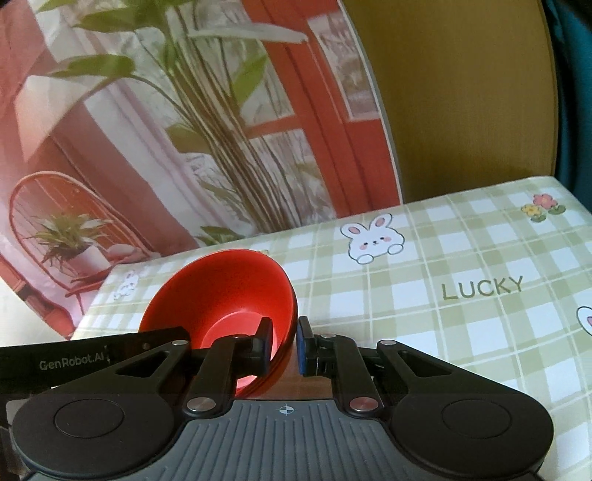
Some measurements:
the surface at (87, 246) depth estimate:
57 centimetres
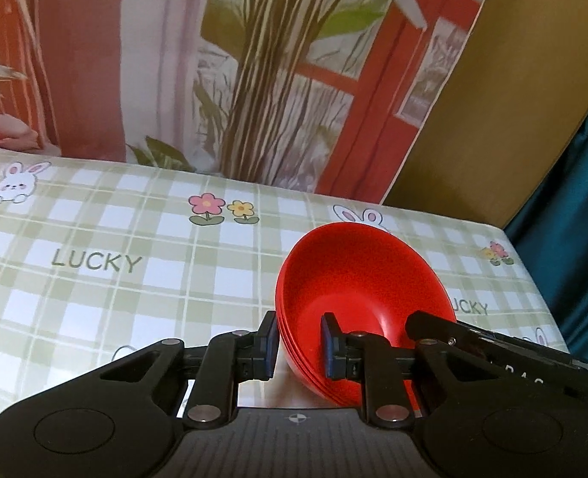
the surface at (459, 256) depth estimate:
40 centimetres
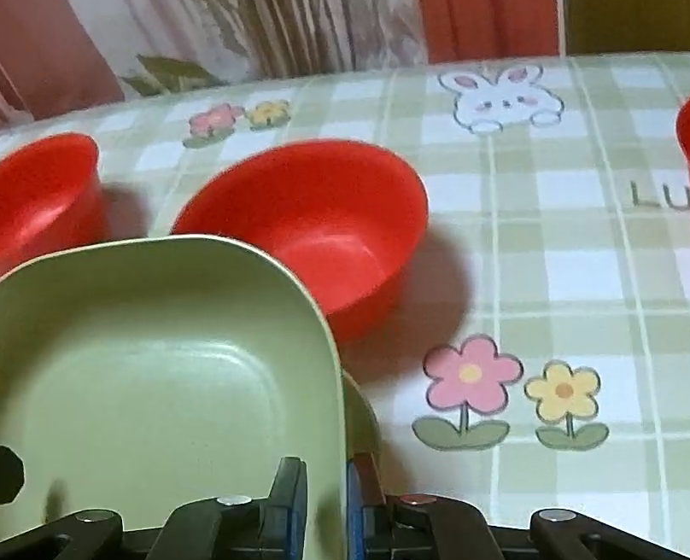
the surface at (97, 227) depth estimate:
37 centimetres
